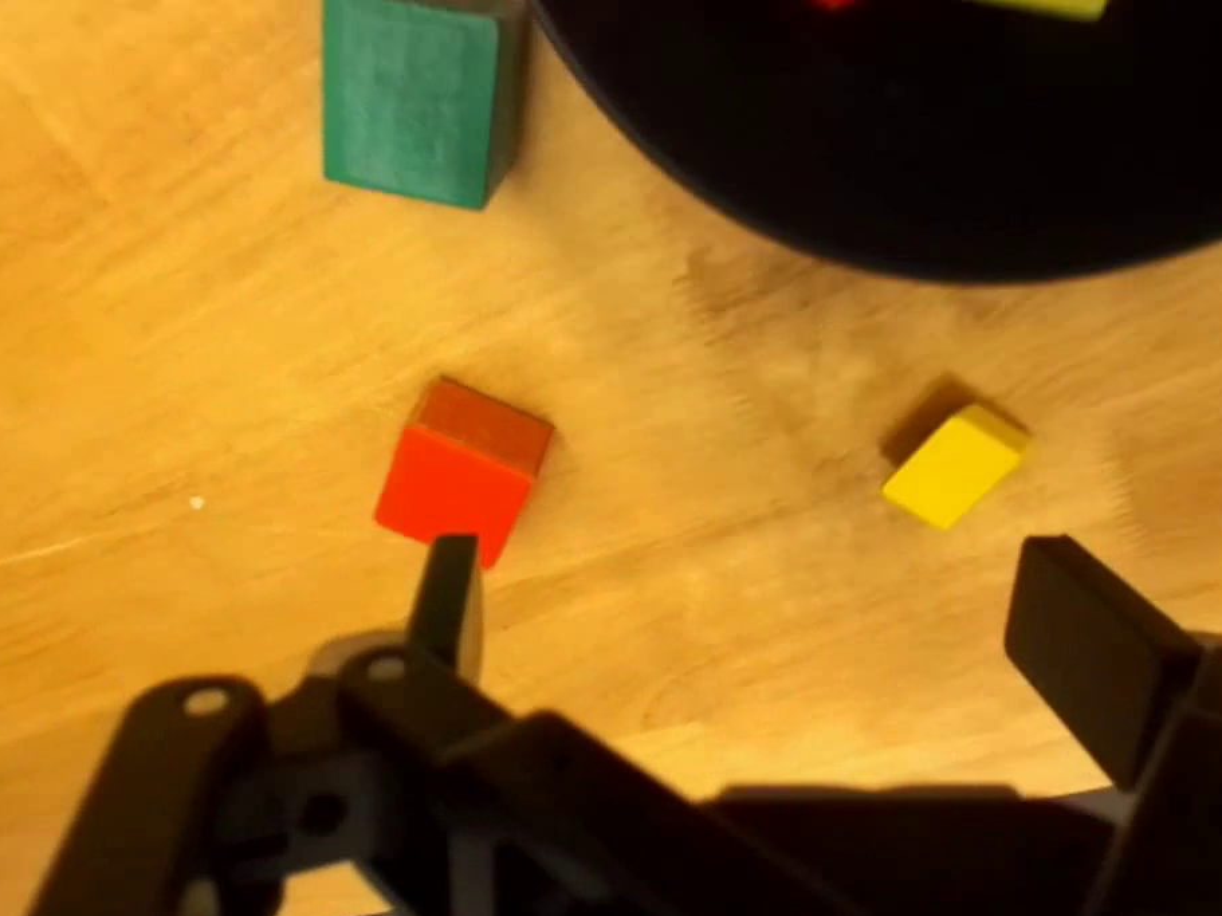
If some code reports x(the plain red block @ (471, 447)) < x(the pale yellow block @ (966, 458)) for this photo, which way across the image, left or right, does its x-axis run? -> right
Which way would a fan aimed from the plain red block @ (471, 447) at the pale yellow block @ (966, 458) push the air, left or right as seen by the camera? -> right
